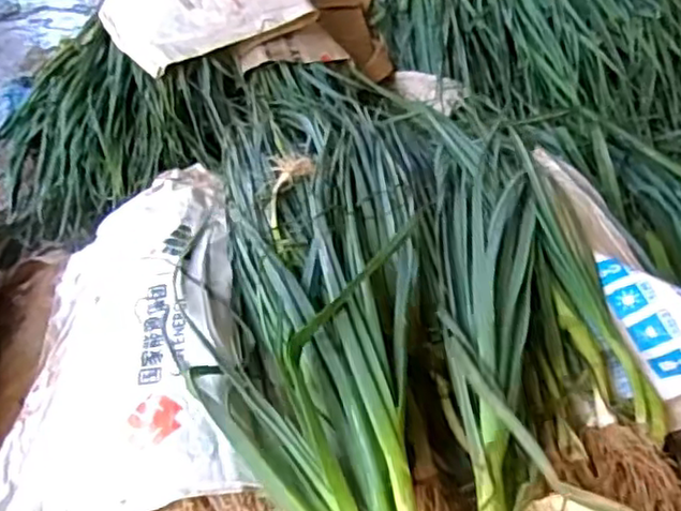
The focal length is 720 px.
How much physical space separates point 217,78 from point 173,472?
79.0cm

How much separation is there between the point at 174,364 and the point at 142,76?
693 millimetres

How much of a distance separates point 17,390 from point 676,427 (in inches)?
26.07

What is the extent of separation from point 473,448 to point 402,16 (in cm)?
121.2

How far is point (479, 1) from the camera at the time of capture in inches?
54.77

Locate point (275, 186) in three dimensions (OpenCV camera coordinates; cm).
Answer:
(-7.8, -8.2, 85.6)

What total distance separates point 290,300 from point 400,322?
4.52 inches

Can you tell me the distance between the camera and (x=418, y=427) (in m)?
0.584

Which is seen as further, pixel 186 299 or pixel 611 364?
pixel 186 299

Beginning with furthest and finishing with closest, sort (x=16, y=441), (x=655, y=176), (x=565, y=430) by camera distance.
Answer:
(x=655, y=176)
(x=16, y=441)
(x=565, y=430)

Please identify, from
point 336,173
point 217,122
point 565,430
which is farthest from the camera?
point 217,122

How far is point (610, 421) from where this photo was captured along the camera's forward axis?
575 mm

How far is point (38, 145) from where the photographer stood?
4.458 feet

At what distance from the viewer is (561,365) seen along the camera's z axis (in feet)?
2.062

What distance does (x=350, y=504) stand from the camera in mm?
466

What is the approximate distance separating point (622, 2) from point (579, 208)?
2.215 ft

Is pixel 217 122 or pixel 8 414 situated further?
pixel 217 122

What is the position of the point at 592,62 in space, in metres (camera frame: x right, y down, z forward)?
(0.446, -0.341, 1.252)

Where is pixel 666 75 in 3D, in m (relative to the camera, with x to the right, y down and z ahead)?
(0.581, -0.321, 1.261)

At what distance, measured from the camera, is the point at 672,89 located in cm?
126.7

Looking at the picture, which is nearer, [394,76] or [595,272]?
[595,272]

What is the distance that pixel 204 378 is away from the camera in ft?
2.165

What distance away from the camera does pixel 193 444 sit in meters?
0.610
